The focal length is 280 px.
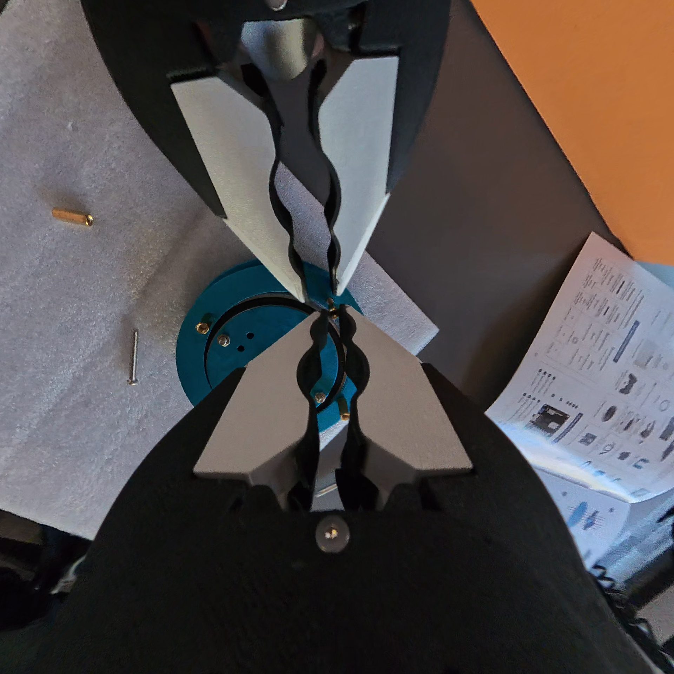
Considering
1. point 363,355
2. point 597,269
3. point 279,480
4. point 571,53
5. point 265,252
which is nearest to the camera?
point 279,480

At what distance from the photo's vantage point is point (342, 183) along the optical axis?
10.6cm

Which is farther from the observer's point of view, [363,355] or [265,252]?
[265,252]

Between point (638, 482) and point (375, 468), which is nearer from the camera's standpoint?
point (375, 468)

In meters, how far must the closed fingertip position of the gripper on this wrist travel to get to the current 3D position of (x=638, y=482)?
0.408

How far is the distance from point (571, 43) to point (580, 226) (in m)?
0.121

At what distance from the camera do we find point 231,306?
0.162m

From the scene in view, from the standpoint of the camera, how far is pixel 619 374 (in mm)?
256

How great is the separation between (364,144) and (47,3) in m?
0.162

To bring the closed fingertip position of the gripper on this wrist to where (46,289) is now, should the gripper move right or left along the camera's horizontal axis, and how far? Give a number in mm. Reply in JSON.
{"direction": "left", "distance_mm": 164}

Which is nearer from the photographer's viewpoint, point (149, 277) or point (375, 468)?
point (375, 468)

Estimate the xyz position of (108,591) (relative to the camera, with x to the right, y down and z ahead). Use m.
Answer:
(-0.038, 0.042, 0.047)

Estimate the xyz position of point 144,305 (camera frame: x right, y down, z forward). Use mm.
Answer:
(-119, -19, 174)

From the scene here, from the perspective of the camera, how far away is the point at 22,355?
0.170 metres

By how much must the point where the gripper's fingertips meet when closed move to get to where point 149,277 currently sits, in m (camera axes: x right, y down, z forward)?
(-0.111, -0.023, 0.017)

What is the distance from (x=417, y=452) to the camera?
68 millimetres

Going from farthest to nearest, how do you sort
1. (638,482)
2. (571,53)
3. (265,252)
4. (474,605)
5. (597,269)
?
(638,482) → (597,269) → (571,53) → (265,252) → (474,605)

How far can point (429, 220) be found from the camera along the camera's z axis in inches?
7.63

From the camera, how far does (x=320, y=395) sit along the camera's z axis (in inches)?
7.38

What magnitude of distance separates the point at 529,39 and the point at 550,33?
0.012 m

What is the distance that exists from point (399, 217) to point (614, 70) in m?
0.117

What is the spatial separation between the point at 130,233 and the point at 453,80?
0.209m

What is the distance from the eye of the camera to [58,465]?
197 millimetres

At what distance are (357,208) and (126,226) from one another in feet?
0.441

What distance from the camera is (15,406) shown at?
17.9 centimetres

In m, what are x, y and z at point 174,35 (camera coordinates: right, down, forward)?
(-0.041, -0.077, 0.072)

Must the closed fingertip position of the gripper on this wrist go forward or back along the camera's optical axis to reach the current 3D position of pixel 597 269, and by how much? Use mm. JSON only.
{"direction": "forward", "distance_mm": 76}
